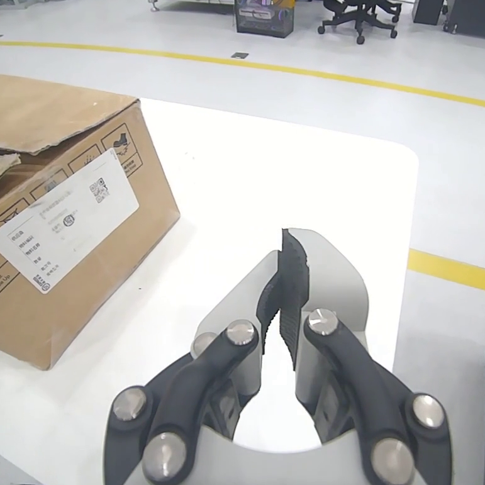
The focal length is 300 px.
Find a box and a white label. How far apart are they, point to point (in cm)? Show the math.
Box: at (24, 159), depth ≈ 24.1 cm
White label: at (52, 235), depth ≈ 26.3 cm
Difference across the image ≈ 6.2 cm
Depth difference = 26.3 - 24.1 = 2.2 cm
Distance = sqrt(difference across the image^2 + depth difference^2) = sqrt(6.2^2 + 2.2^2) = 6.6 cm
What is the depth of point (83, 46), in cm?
246.5
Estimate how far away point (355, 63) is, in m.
2.244
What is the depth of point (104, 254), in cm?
32.2
